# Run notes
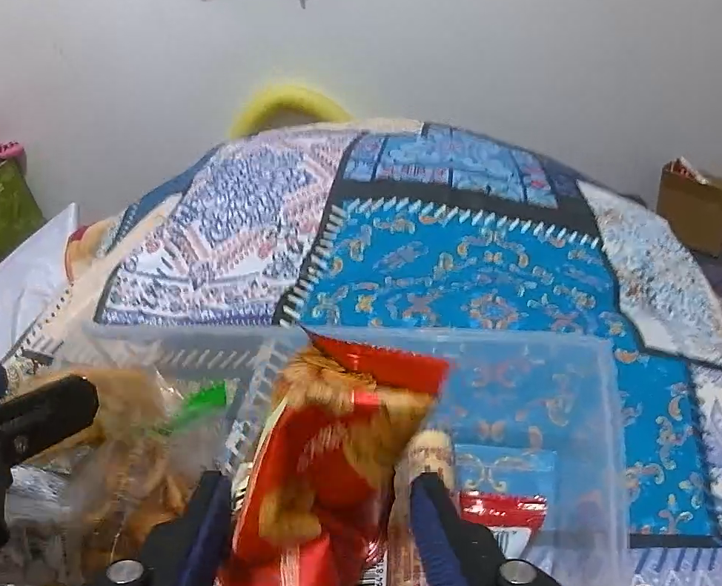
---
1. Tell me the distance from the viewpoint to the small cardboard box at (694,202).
88.2 cm
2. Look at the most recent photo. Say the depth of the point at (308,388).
11.0 cm
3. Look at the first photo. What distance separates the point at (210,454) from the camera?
15.8 cm
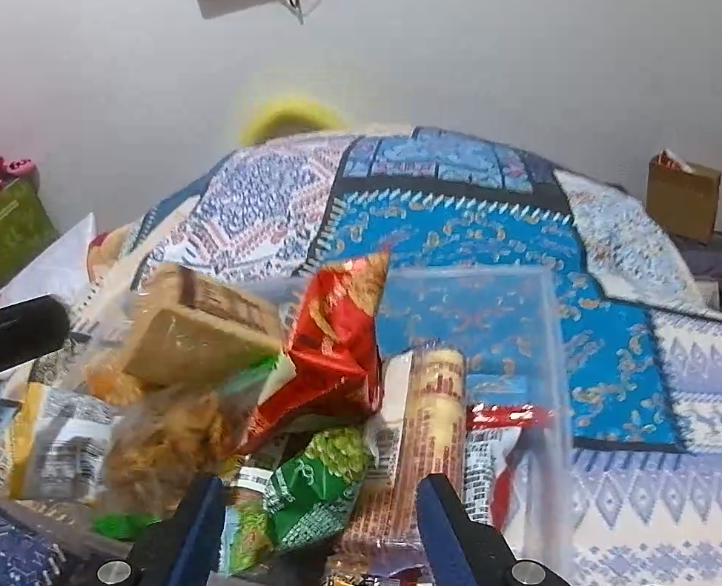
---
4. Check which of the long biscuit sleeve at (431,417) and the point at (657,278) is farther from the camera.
the point at (657,278)
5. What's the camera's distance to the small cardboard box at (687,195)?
92.5 cm
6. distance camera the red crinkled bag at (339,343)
17.3 cm
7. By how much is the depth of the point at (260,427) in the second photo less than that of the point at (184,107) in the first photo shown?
101.0 cm
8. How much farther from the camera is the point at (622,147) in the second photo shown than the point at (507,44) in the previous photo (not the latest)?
16.4 cm
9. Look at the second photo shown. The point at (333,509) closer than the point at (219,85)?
yes
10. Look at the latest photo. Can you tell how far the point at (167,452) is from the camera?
16.8 cm
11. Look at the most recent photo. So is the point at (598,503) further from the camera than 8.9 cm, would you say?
yes
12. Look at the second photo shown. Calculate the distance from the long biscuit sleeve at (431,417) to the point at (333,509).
5.4 cm
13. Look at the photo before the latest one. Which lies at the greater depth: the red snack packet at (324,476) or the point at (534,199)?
the point at (534,199)
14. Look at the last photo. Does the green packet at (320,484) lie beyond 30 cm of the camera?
no
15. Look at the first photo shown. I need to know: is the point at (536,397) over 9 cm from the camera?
yes
